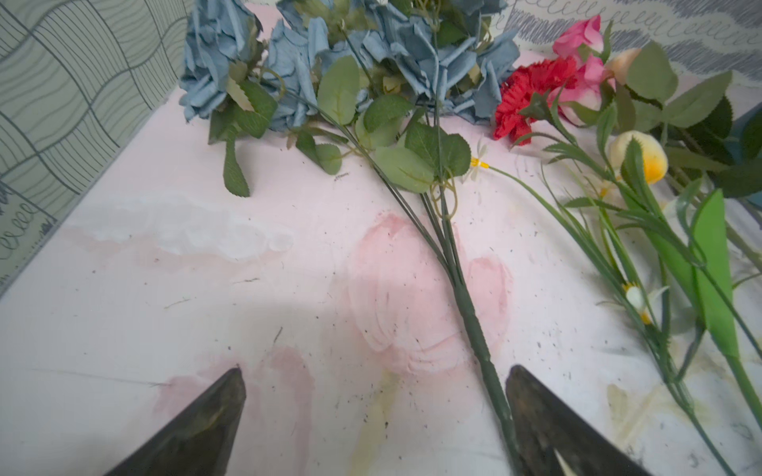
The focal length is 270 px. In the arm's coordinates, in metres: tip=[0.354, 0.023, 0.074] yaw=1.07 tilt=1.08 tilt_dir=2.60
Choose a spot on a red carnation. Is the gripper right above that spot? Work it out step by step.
Red carnation: at (543, 76)
Where the gripper would land: (367, 398)
Error right in the image ≈ 0.137 m
Error up in the image ≈ 0.205 m
Image right, in the arm's axes = (cos(yaw), sin(yaw)) = (cos(1.07), sin(1.07)) = (0.480, 0.877)
Image up, in the arm's axes = (-sin(yaw), cos(yaw)) = (-0.877, 0.480)
Move = error right * image right + error up * image up = 0.137 * (0.480, 0.877) + 0.205 * (-0.877, 0.480) = (-0.114, 0.219) m
New position = tip + move = (0.354, 0.023) + (-0.114, 0.219) = (0.240, 0.242) m
Length of the move = sqrt((-0.114)^2 + 0.219^2) = 0.247 m
Lined up (within 0.02 m)? 0.247 >= 0.02, so no
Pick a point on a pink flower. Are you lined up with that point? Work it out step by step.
Pink flower: at (583, 33)
Where the gripper would land: (367, 398)
Error right in the image ≈ 0.234 m
Error up in the image ≈ 0.324 m
Image right, in the arm's axes = (cos(yaw), sin(yaw)) = (cos(1.07), sin(1.07)) = (0.480, 0.877)
Image up, in the arm's axes = (-sin(yaw), cos(yaw)) = (-0.877, 0.480)
Move = error right * image right + error up * image up = 0.234 * (0.480, 0.877) + 0.324 * (-0.877, 0.480) = (-0.172, 0.361) m
New position = tip + move = (0.354, 0.023) + (-0.172, 0.361) = (0.182, 0.384) m
Length of the move = sqrt((-0.172)^2 + 0.361^2) = 0.400 m
Lined up (within 0.02 m)? 0.400 >= 0.02, so no
